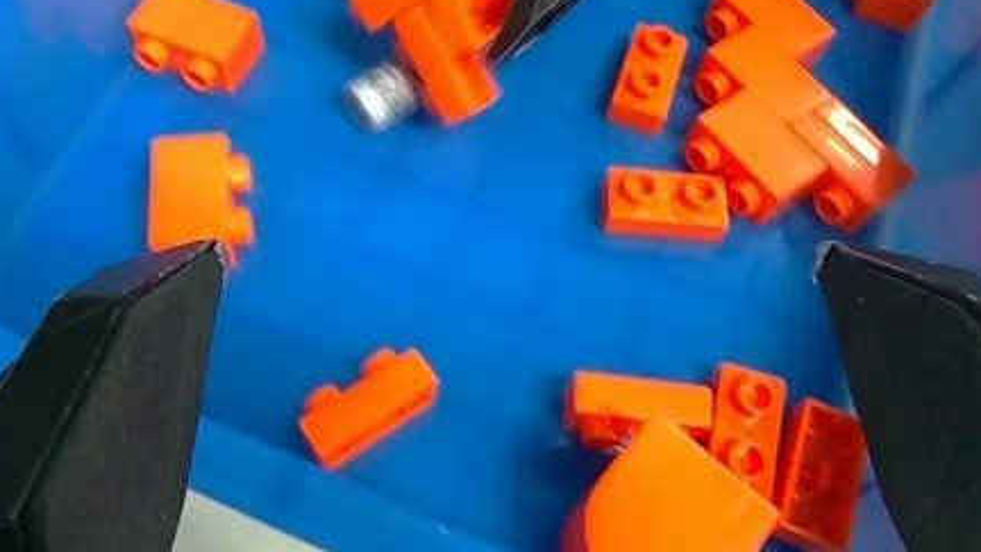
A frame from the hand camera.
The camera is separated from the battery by 23 cm.
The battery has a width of 2 cm.
